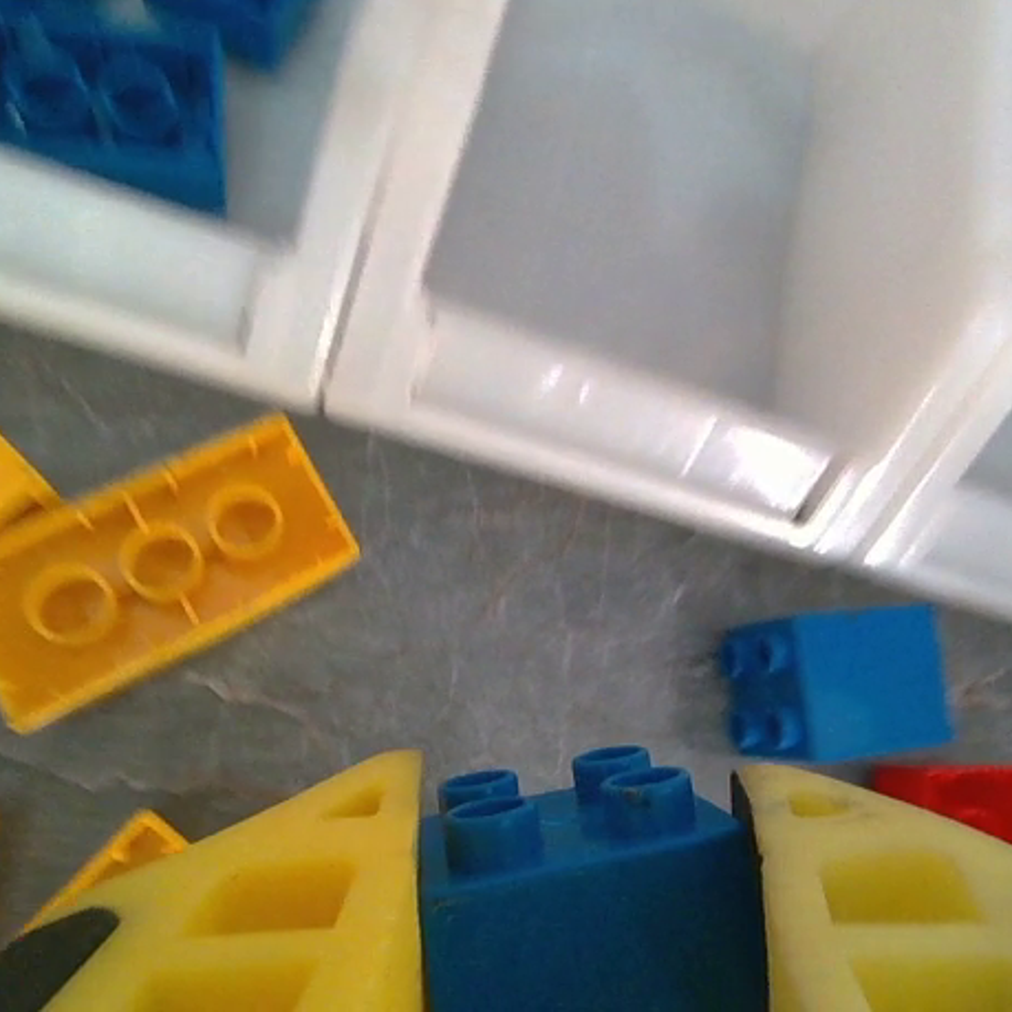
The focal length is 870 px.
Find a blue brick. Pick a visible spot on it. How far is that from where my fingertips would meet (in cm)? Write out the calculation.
Where the fingertips would meet: at (606, 805), depth: about 9.4 cm
Blue brick: at (585, 913), depth: about 7.6 cm
Ahead = object depth - fingertip depth = 7.6 - 9.4 = -1.8 cm
Right of the fingertips: about -0.2 cm
Down from the fingertips: about 0.3 cm
Distance = sqrt(ahead^2 + right^2 + down^2) = sqrt((-1.8)^2 + (-0.2)^2 + 0.3^2) = 1.8 cm
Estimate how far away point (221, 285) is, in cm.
15.5
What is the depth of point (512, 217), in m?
0.223
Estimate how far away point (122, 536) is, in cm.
15.7
